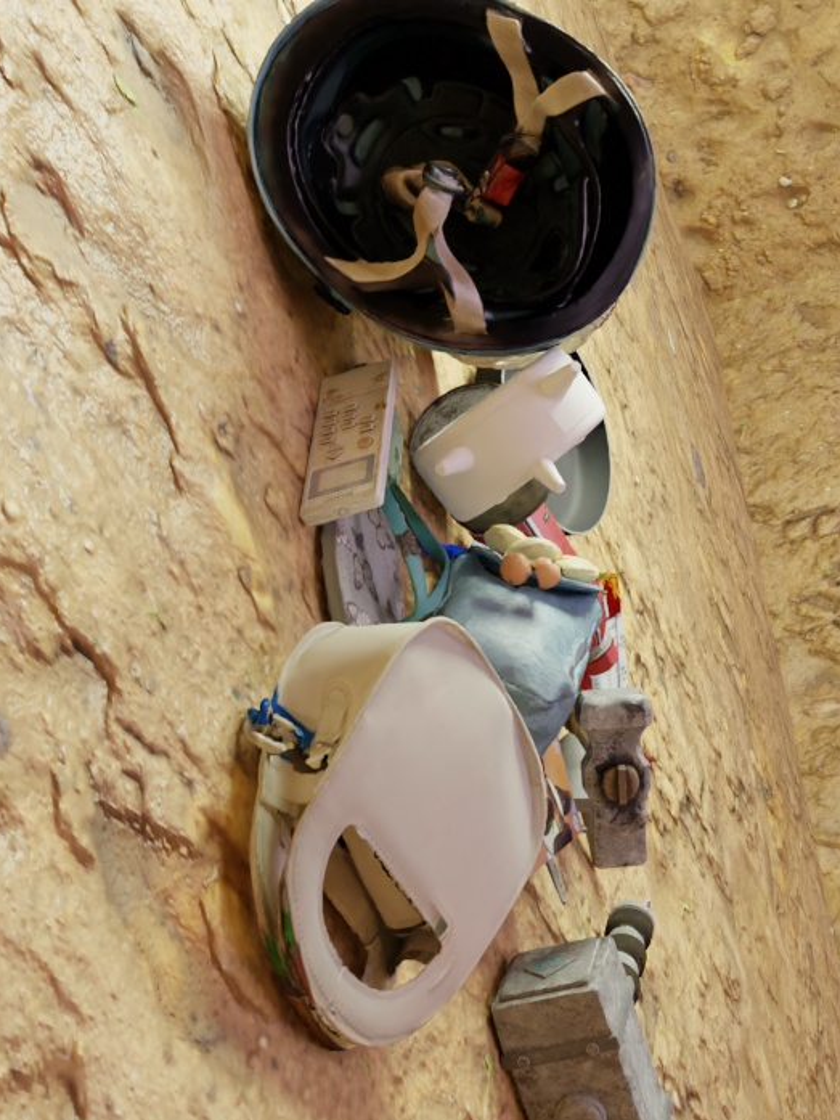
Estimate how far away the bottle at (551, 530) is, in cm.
119.1
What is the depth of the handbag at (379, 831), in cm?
75.3
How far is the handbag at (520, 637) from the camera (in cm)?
100.4
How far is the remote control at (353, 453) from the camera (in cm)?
90.2
